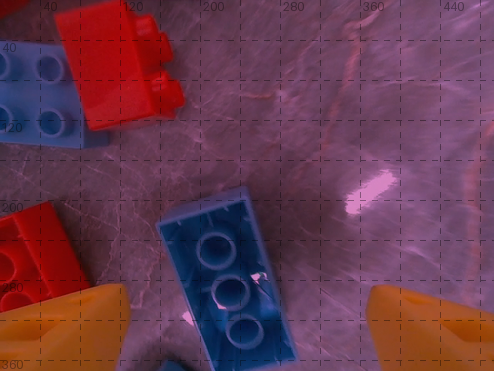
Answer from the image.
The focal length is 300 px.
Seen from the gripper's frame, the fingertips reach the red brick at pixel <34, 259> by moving 72 millimeters left, 6 millimeters up and 10 millimeters forward.
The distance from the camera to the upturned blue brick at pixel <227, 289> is 113 millimeters.
